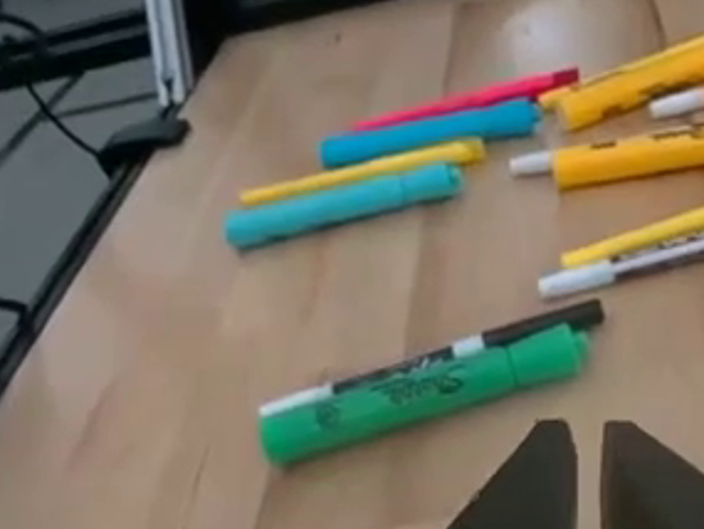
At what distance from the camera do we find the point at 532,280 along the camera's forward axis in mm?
331

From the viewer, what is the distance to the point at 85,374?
0.39 meters

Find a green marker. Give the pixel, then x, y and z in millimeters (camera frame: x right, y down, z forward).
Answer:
[433,394], at (30, 46, 285)

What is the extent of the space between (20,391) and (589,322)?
260mm

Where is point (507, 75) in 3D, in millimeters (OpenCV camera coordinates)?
(95, -114, 487)

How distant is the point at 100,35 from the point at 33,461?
47.5cm

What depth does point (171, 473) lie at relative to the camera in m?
0.32

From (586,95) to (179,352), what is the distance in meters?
0.24

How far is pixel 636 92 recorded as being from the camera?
405 millimetres

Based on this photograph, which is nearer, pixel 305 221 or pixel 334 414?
pixel 334 414

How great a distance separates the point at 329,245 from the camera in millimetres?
405

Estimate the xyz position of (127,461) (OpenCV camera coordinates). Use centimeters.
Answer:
(-8.6, 7.8, 33.3)

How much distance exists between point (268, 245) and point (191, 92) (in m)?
0.24

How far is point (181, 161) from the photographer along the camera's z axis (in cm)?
53.7

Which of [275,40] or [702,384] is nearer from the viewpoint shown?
[702,384]

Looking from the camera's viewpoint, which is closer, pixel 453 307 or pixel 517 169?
pixel 453 307

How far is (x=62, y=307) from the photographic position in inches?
17.44

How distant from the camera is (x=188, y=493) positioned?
307 millimetres
